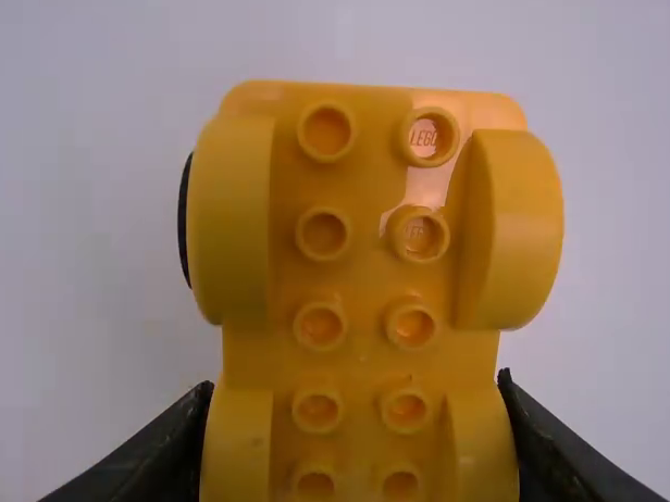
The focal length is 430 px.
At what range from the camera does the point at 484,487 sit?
0.244 feet

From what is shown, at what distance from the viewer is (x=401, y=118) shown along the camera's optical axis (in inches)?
2.80

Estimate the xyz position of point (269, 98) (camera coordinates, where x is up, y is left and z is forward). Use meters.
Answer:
(0.026, 0.011, 0.073)

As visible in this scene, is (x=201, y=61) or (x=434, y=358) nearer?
(x=434, y=358)

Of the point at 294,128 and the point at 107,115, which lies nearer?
the point at 294,128

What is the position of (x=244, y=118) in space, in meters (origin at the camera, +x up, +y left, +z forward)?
(0.022, 0.015, 0.071)

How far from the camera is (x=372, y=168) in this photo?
72mm

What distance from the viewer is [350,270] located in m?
0.07

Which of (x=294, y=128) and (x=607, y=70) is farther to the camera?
(x=607, y=70)

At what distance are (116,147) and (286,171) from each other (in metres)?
0.18

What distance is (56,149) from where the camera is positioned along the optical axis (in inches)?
8.62

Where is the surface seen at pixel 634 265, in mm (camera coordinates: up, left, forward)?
(-8, -155, 214)

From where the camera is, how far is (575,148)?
214 mm

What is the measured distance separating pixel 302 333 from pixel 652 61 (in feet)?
0.81

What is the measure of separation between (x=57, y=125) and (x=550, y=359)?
281mm

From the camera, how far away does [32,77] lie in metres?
0.22

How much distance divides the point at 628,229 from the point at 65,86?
29.8 cm

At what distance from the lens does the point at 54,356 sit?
0.22m

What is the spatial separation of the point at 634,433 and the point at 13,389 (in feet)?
1.06

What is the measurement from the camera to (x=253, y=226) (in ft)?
0.21
